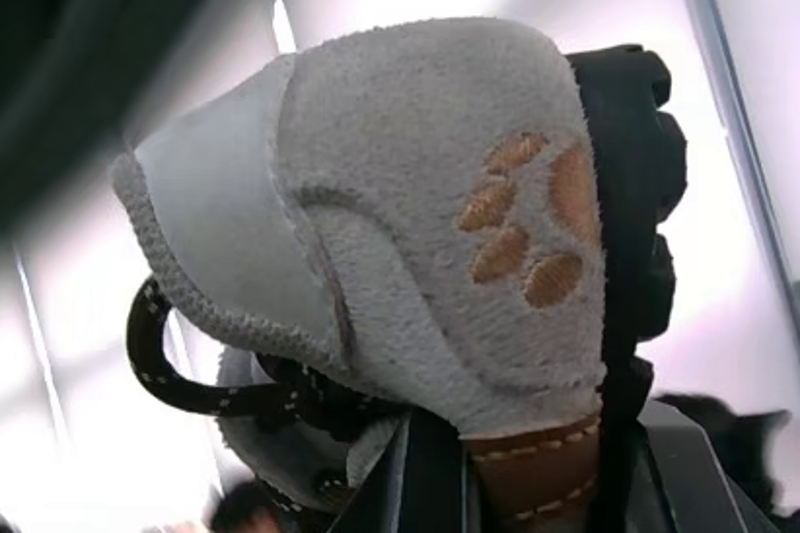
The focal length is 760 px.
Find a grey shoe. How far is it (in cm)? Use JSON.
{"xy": [425, 207], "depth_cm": 7.3}
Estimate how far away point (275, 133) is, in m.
0.076
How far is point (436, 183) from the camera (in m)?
0.072
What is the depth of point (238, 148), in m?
0.078
